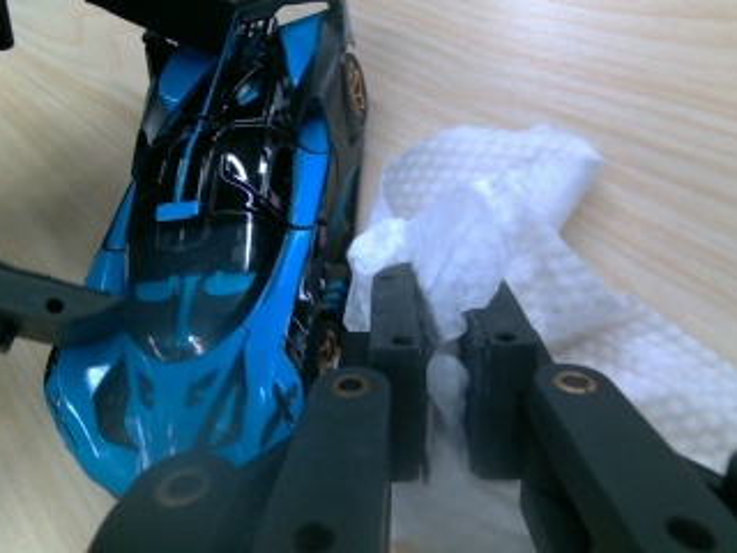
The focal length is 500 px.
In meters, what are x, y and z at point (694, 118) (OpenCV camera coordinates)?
(0.088, -0.043, 0.131)

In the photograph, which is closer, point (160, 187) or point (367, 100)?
point (160, 187)

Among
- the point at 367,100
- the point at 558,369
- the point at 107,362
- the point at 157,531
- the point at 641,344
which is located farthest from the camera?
the point at 367,100

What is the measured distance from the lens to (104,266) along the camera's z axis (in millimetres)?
131

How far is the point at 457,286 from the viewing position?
3.46 inches

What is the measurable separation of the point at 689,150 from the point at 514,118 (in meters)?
0.048

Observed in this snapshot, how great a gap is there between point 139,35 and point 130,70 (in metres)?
0.023

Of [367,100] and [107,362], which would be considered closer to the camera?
[107,362]

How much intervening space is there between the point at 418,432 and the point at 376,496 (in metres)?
0.025

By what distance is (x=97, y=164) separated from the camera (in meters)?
0.193

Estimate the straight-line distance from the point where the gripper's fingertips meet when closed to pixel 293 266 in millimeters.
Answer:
32

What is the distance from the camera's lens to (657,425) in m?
0.082

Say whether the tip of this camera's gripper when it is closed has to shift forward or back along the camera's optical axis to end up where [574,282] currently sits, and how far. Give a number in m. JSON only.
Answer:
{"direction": "back", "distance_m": 0.018}

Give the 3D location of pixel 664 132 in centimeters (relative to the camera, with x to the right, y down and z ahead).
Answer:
(8.0, -3.9, 13.2)

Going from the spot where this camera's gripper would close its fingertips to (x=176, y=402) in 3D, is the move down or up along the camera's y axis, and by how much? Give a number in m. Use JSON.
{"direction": "down", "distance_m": 0.020}

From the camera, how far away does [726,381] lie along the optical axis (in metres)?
0.084

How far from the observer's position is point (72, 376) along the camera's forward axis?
11.2 centimetres

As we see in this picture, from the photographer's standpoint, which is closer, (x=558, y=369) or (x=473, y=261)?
(x=558, y=369)

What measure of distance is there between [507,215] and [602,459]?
0.179 ft

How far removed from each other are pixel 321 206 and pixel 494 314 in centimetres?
5.2

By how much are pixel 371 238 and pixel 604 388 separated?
5.5cm

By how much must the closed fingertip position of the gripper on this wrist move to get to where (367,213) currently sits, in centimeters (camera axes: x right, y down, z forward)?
(-1.4, -2.4, 2.7)

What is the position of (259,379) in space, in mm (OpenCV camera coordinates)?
(-22, 21, 104)

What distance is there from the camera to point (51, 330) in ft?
0.333

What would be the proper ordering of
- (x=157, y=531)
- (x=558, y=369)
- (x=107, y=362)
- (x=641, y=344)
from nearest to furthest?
(x=157, y=531) < (x=558, y=369) < (x=641, y=344) < (x=107, y=362)

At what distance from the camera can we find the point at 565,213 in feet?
0.352

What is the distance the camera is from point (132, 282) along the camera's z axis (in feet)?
0.401
